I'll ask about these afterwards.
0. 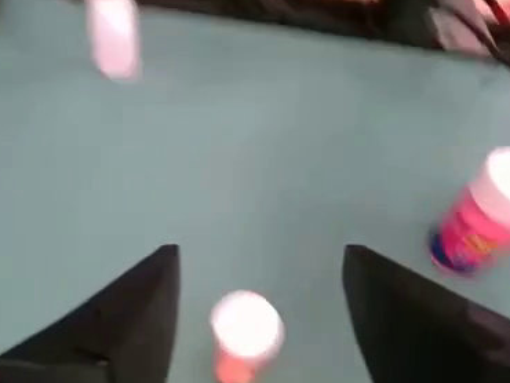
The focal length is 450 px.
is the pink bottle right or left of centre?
Right

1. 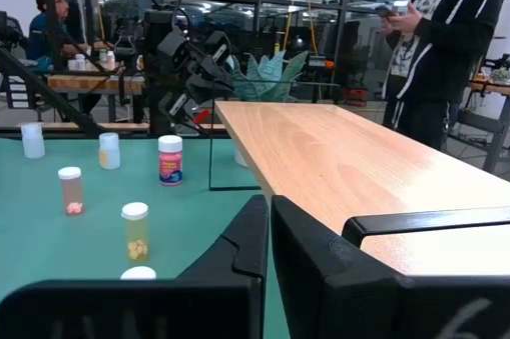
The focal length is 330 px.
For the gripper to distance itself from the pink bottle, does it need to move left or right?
Right

